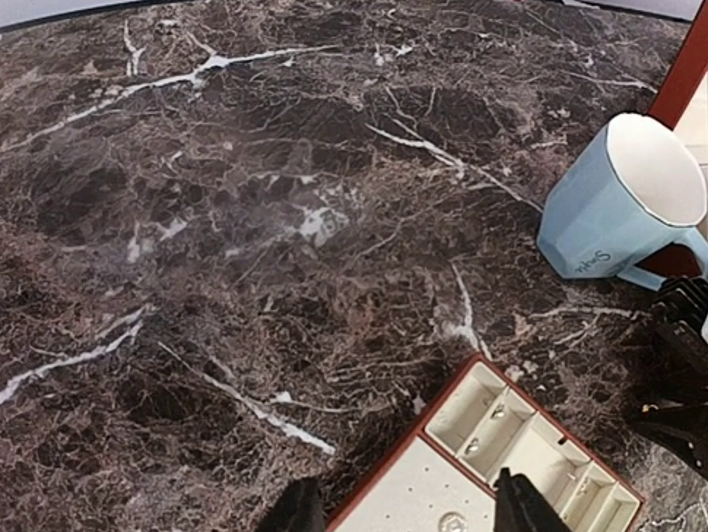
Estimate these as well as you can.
1. Which side of the blue mug would you tap to send it toward the middle of the picture, left or right?
right
2. Suppose the blue mug stays put and the gripper edges right from the camera's view. Does the gap between them shrink?
yes
